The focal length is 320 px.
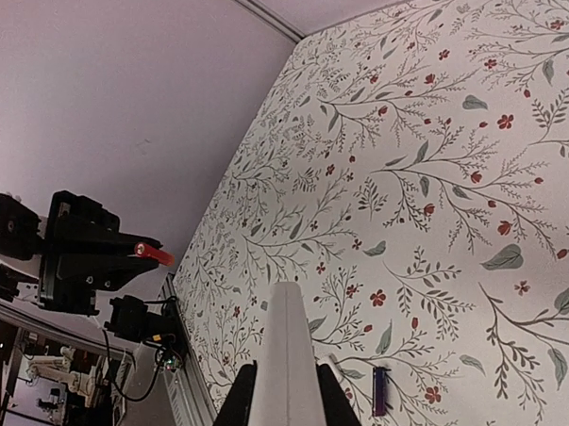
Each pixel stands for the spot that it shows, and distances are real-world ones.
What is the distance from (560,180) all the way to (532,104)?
0.08m

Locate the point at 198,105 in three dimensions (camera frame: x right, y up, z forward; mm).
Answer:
(-209, 264, 739)

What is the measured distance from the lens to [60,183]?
2.069 feet

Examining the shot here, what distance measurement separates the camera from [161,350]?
23.05 inches

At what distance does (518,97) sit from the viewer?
227mm

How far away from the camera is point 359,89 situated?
0.44 metres

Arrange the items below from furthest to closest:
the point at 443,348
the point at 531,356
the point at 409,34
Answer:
1. the point at 409,34
2. the point at 443,348
3. the point at 531,356

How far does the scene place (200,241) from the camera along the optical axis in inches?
28.16

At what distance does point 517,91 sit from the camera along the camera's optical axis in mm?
229

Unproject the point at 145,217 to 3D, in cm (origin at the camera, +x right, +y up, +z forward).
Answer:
(-34.2, -1.1, 74.6)

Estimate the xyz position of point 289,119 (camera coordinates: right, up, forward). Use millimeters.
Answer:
(9, 178, 596)

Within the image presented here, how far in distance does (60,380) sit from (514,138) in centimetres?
168.0

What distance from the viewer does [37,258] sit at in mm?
204

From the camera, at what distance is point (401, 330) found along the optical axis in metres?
0.25

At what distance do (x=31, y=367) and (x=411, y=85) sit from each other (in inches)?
64.51

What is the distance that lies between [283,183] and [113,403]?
3.211ft

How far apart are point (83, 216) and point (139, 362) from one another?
68.2 cm

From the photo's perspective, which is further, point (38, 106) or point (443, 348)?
point (38, 106)

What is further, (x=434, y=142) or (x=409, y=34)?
(x=409, y=34)

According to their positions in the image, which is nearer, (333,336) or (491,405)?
(491,405)

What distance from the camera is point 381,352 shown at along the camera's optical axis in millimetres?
253

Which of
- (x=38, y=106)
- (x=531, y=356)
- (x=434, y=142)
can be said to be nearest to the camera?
(x=531, y=356)

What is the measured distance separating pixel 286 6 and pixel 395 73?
453 millimetres
